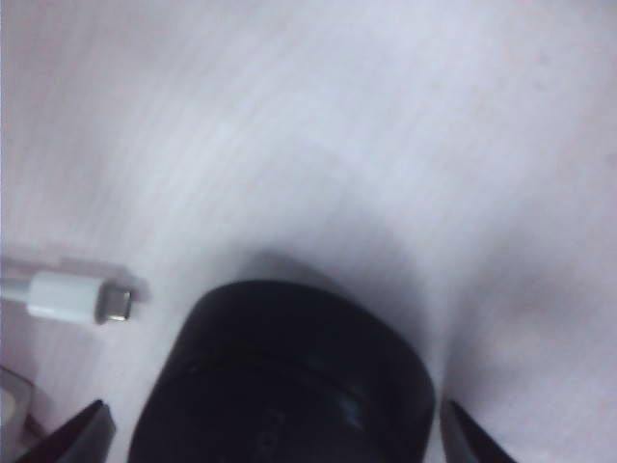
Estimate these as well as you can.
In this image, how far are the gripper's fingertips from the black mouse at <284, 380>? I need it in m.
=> 0.020 metres
